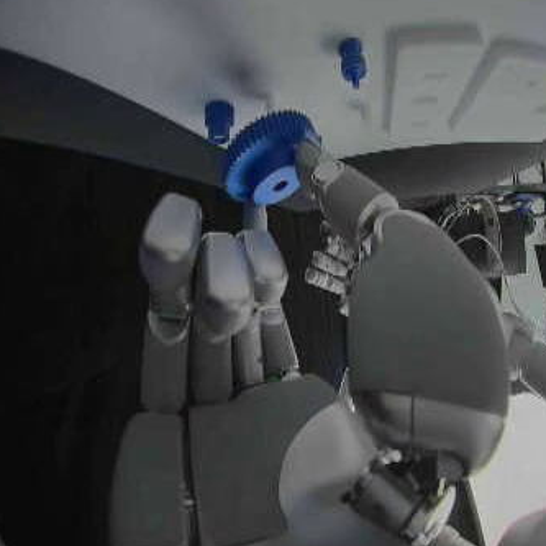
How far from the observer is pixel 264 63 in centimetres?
10.6

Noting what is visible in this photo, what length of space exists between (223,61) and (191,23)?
30 mm

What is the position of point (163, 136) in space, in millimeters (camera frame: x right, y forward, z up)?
(-110, 187, 103)

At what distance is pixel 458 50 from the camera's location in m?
0.06

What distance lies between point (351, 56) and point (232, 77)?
73 millimetres

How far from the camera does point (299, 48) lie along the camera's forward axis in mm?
95

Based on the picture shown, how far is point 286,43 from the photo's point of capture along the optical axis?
9.2cm

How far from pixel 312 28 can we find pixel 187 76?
0.253ft

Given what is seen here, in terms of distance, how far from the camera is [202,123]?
16.4 cm

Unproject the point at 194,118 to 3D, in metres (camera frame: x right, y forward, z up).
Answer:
(-0.066, 0.155, 0.097)

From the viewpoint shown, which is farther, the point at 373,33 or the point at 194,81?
the point at 194,81

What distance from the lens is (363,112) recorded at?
15.4 centimetres

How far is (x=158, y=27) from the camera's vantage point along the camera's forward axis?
0.236 feet

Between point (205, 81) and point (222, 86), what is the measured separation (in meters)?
0.01

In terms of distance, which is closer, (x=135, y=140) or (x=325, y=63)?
(x=325, y=63)

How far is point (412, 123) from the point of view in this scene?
0.503 ft

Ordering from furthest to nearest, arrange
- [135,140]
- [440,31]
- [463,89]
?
[135,140] → [463,89] → [440,31]
